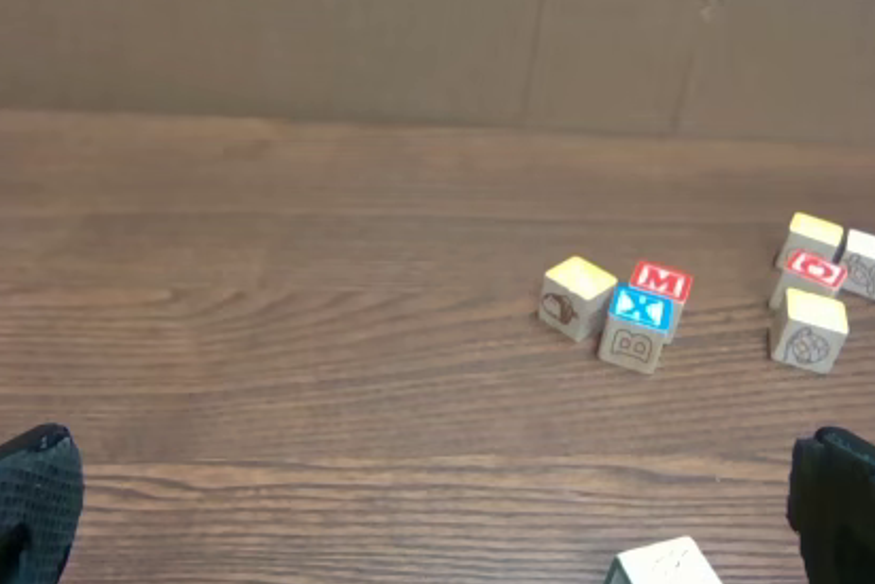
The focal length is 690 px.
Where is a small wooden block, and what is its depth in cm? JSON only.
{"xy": [812, 317], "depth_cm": 36.5}
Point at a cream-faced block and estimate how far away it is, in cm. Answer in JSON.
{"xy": [873, 253], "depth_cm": 43.0}
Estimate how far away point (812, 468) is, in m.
0.084
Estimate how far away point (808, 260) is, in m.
0.413
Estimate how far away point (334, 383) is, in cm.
33.8
